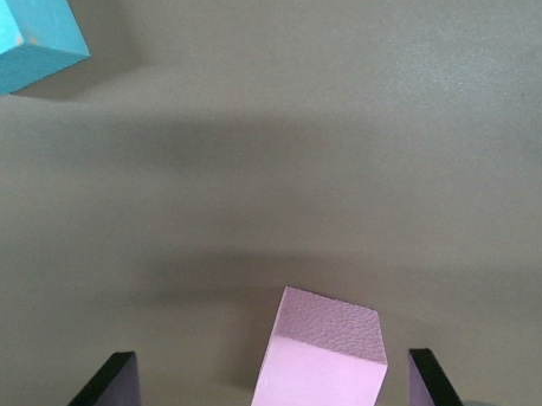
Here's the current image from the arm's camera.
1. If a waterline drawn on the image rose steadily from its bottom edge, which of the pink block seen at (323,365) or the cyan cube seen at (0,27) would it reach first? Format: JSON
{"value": "the pink block"}
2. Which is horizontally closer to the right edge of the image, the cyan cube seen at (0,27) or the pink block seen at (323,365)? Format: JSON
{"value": "the pink block"}
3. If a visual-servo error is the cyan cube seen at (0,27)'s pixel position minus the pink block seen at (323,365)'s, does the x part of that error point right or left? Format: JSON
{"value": "left"}
